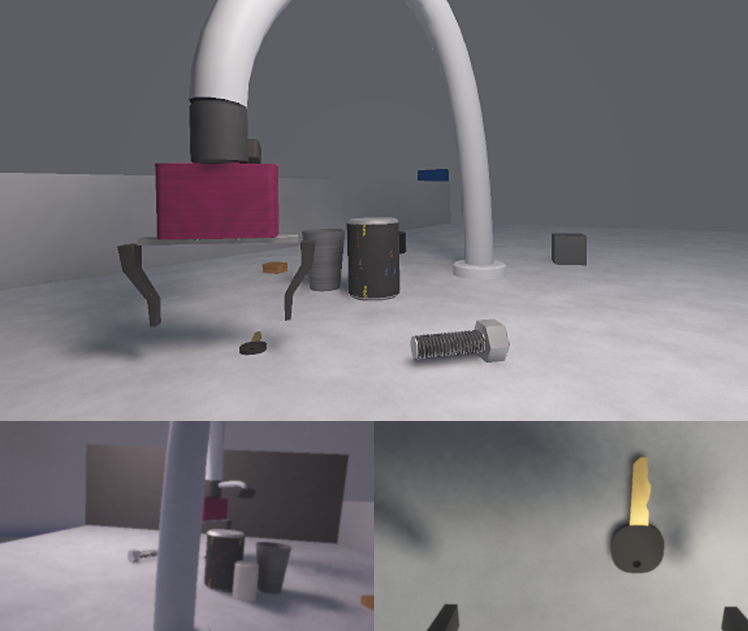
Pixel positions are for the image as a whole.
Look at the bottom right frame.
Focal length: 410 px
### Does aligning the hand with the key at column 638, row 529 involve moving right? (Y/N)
Y

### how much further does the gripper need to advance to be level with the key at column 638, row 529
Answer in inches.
1.2 inches

